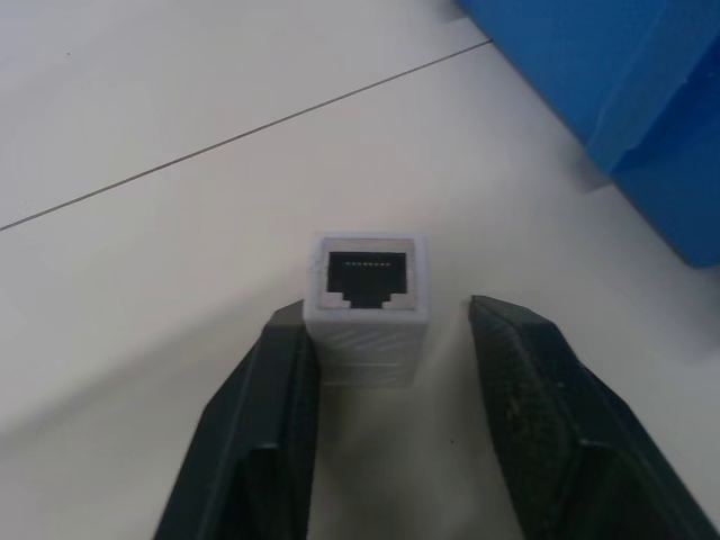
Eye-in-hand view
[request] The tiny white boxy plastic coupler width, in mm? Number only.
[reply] 21
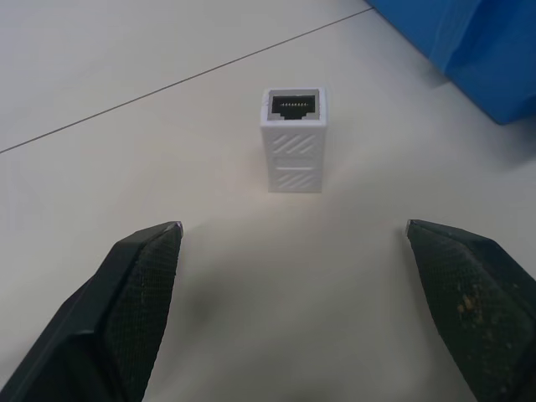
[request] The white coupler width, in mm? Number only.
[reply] 19
